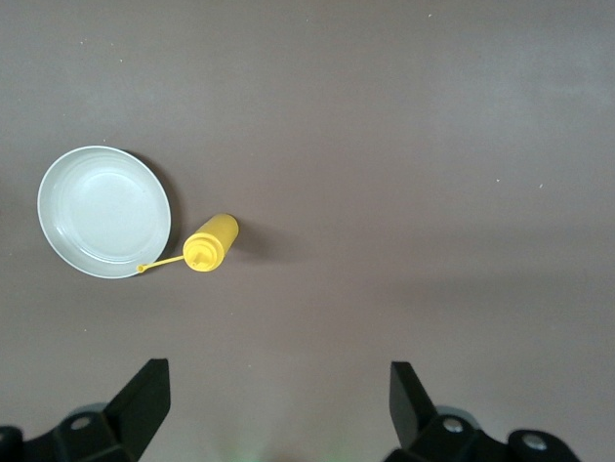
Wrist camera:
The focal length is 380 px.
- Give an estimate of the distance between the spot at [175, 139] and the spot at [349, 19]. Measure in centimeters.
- 29.7 cm
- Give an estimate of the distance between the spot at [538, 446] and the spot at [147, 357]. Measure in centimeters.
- 64.7 cm
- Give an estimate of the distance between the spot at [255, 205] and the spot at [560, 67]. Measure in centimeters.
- 47.0 cm
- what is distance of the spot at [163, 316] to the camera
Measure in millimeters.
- 612 mm
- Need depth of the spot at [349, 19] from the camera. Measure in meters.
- 0.510 m
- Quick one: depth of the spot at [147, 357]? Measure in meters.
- 0.629 m
